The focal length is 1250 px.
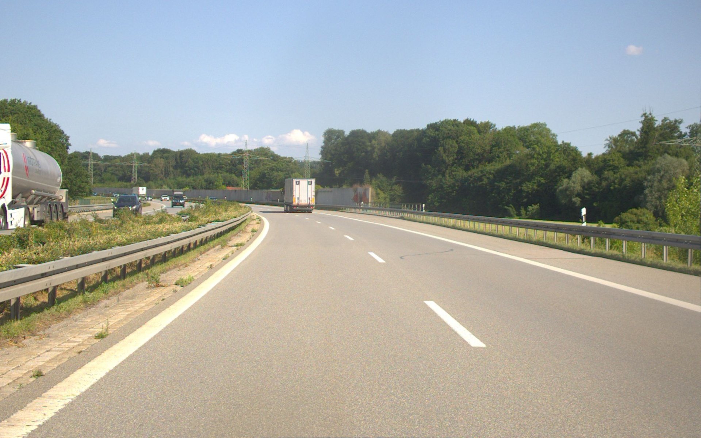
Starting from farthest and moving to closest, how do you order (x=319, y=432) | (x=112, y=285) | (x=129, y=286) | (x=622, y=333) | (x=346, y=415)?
(x=129, y=286) → (x=112, y=285) → (x=622, y=333) → (x=346, y=415) → (x=319, y=432)

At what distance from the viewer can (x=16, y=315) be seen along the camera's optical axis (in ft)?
47.4

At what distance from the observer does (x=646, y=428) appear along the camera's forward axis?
27.5 feet

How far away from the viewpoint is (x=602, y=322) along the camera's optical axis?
1538 centimetres

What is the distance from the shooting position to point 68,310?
15561 mm

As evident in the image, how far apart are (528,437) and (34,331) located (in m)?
7.21

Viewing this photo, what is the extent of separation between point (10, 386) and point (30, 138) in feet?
113

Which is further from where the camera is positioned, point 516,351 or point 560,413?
point 516,351

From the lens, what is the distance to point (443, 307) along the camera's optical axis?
1745cm

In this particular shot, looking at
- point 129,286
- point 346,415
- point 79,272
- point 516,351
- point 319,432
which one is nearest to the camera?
point 319,432

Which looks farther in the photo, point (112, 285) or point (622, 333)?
point (112, 285)

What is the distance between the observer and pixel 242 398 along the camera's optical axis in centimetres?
954

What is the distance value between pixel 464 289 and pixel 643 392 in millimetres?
11193

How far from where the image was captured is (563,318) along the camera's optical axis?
16.1m

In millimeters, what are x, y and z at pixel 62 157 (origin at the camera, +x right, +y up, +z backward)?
(-11606, 2316, -50764)

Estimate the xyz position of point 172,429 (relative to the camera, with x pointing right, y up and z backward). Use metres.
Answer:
(-1.16, -1.41, -8.24)

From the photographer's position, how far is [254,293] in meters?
19.8

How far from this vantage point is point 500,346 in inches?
509

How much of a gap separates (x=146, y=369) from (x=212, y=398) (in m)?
1.77

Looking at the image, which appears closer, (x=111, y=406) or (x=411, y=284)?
(x=111, y=406)

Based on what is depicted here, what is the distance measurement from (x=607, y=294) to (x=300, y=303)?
199 inches

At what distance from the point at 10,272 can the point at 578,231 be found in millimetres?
32332

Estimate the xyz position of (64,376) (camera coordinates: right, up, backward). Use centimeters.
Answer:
(-244, -138, -1073)
